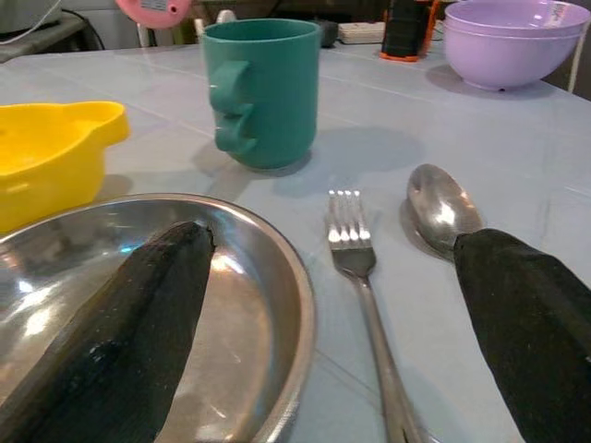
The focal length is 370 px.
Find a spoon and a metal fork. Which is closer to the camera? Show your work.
Spoon: pixel (442, 206), depth ≈ 21.4 cm
Metal fork: pixel (360, 278), depth ≈ 19.0 cm
Depths: 19.0 < 21.4
Answer: metal fork
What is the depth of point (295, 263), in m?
0.155
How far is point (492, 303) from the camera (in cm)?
8.0
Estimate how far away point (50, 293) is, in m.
0.177
